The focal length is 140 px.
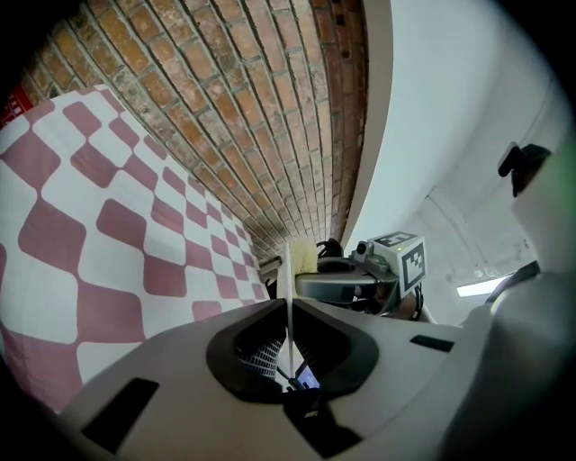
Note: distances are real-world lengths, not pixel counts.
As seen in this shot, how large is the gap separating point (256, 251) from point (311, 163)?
2.394 feet

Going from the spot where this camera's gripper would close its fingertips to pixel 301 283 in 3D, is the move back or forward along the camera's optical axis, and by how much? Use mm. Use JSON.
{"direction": "forward", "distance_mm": 42}

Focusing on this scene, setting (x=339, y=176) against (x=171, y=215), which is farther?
(x=339, y=176)

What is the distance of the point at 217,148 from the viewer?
36.2cm

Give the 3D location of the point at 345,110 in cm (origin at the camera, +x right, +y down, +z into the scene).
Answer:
(22.2, -45.1, 38.9)

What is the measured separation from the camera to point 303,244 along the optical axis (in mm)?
165

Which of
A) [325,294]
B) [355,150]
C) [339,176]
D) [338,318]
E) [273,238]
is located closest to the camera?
[338,318]

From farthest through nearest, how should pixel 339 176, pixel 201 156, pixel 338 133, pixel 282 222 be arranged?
1. pixel 282 222
2. pixel 339 176
3. pixel 338 133
4. pixel 201 156

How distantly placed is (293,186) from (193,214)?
0.454 meters

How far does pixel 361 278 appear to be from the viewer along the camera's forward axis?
147 mm

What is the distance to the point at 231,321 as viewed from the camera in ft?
0.214

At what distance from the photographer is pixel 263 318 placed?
75 millimetres

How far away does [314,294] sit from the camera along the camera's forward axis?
148 mm

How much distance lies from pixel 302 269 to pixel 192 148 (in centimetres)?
45.4

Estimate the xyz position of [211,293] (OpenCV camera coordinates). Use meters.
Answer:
(-0.166, 0.140, 0.263)

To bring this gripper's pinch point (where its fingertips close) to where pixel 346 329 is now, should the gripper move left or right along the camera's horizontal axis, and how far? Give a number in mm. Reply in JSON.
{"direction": "right", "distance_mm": 22}

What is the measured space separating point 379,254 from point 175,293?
330 mm

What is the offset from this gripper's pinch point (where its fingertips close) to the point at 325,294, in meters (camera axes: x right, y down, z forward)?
(0.037, 0.022, 0.035)

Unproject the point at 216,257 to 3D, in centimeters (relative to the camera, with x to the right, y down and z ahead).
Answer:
(-19.4, 7.6, 35.1)

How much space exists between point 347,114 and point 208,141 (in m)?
0.512

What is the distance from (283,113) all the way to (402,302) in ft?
1.764

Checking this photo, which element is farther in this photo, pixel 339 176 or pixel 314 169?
pixel 339 176

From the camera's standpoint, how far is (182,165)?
345 mm

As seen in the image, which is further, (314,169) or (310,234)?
(310,234)

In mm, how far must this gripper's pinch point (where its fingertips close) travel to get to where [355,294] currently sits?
84

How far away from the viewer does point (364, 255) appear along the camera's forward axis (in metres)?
0.188

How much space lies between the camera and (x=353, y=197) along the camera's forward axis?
82.9 centimetres
